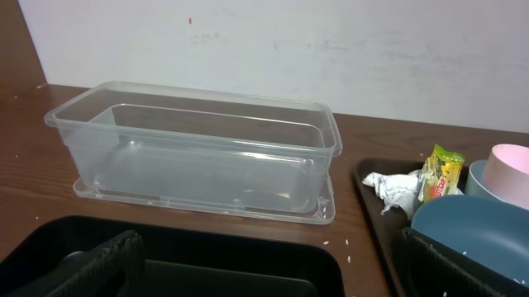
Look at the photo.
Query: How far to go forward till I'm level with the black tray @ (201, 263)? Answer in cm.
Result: 11.3
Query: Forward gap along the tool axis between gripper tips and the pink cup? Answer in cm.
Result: 19.2
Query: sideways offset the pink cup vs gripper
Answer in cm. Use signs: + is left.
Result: -27.6
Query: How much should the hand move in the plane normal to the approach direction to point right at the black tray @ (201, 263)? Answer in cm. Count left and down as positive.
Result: (+6.3, +14.2)
